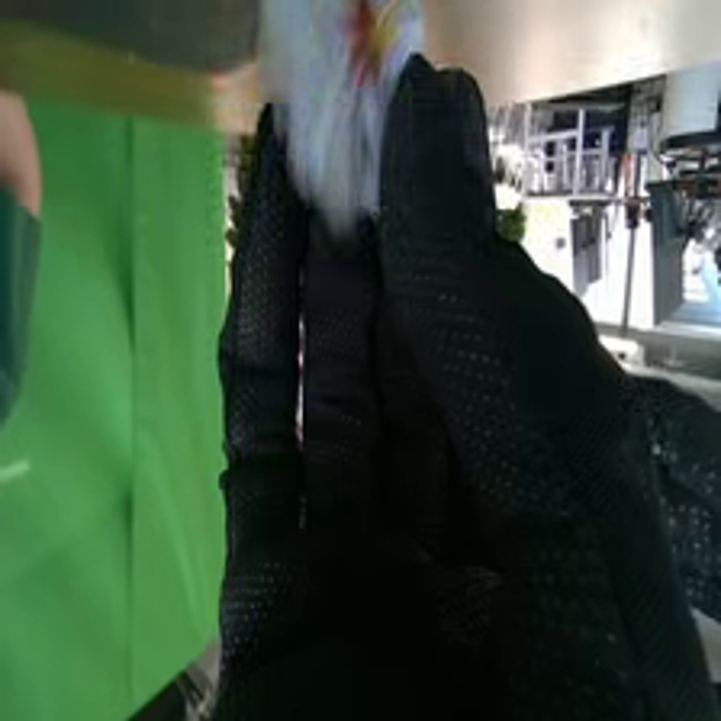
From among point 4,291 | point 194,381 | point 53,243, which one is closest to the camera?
point 4,291

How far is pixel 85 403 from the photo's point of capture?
104.1 centimetres

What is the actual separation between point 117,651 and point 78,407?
0.510 metres

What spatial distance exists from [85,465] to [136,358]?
0.720ft

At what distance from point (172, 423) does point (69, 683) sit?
1.717 feet

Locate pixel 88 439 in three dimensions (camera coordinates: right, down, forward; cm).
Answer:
(-81.0, 13.5, 105.9)

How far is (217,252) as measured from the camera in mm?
1331

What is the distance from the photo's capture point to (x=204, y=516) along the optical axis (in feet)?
4.429

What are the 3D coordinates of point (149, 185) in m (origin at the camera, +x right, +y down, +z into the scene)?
(-0.671, -0.305, 1.130)

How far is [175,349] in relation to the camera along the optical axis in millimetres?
1214

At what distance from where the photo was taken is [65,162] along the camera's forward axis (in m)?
0.961

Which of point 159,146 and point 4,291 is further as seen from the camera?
point 159,146

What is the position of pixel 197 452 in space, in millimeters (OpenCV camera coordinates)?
(-598, 191, 1305)

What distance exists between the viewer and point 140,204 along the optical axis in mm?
1109

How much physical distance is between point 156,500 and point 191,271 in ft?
1.474

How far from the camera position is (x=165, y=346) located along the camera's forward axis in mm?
1190

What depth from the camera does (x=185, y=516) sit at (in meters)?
1.292

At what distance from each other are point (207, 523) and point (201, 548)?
0.191 feet

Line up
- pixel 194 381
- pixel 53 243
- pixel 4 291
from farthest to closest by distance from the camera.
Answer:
1. pixel 194 381
2. pixel 53 243
3. pixel 4 291

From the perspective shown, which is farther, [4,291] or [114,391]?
[114,391]

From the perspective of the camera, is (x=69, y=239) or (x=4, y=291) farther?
(x=69, y=239)

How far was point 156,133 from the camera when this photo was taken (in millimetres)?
1142

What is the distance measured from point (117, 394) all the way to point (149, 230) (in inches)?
11.82
